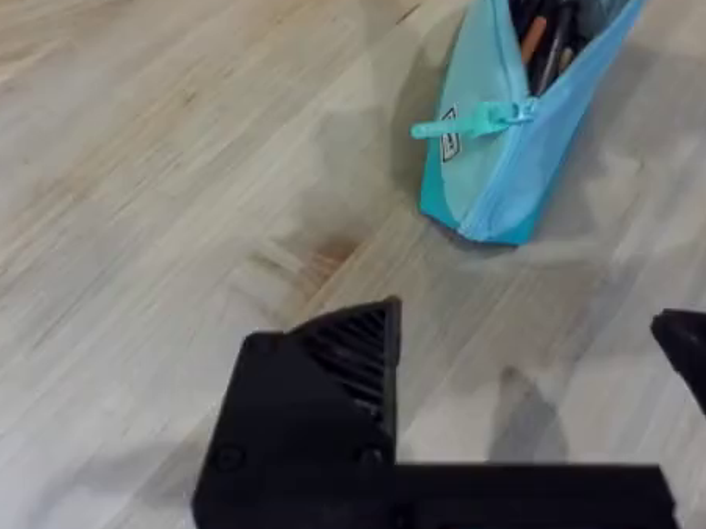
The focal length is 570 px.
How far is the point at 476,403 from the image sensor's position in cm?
33.0

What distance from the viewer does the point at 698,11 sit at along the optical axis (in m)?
0.47

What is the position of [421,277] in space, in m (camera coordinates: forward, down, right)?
(0.352, 0.008, 0.043)

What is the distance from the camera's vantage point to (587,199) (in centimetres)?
38.9

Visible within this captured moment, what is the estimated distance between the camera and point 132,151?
35.6 centimetres

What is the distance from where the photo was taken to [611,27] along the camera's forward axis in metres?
0.31

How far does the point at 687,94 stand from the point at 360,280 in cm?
31.4

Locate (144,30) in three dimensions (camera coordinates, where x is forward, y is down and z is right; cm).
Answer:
(38.5, -15.2, -13.4)

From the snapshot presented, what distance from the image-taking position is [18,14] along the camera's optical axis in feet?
1.23

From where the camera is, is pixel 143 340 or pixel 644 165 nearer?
pixel 143 340

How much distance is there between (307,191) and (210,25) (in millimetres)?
136

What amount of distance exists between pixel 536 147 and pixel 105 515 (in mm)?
290

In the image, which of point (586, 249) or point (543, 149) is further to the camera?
point (586, 249)

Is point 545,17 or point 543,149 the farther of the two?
point 545,17

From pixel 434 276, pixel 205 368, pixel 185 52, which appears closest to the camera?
pixel 205 368

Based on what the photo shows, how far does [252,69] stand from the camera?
0.39 meters

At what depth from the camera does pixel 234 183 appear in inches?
14.06

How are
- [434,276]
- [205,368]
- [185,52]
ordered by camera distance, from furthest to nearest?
[185,52]
[434,276]
[205,368]

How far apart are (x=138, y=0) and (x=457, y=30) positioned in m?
0.22

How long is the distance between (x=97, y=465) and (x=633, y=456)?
0.30 meters

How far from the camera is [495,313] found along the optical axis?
0.35 m

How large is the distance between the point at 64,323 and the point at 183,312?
0.06m

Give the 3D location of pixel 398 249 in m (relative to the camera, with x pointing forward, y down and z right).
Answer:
(0.357, -0.009, 0.029)
